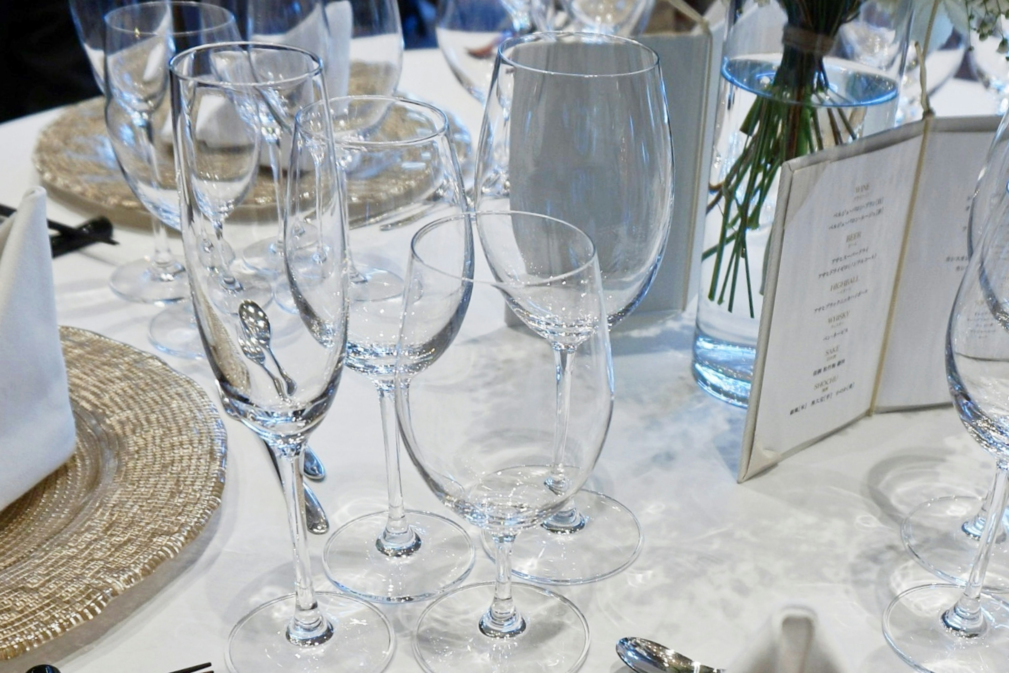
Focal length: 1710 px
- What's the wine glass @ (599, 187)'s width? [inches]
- 3.3 in
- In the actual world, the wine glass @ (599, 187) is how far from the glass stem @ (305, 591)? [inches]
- 8.4 in
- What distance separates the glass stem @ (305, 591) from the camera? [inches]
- 27.3 in
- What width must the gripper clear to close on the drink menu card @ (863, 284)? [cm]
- 8.8 cm
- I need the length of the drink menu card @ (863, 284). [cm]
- 19.1 cm
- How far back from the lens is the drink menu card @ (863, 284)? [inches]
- 31.6 in
